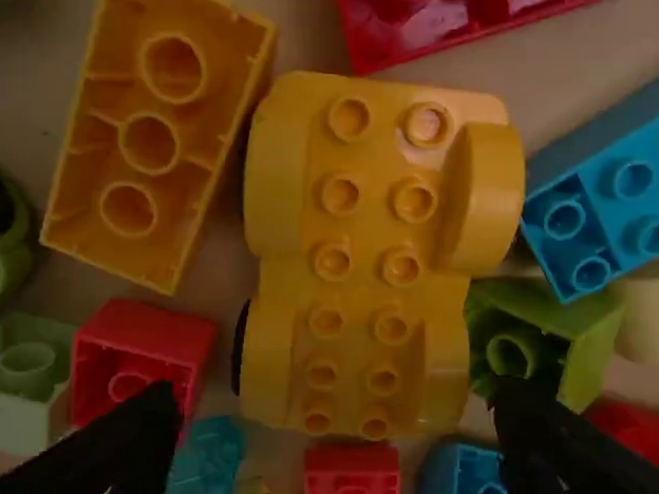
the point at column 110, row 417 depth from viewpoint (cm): 7.2
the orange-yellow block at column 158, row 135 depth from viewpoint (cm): 9.2
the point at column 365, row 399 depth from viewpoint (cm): 10.4
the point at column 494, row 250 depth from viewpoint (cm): 8.5
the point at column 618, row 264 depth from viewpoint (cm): 9.6
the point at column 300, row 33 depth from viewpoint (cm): 9.8
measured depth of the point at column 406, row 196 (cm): 8.8
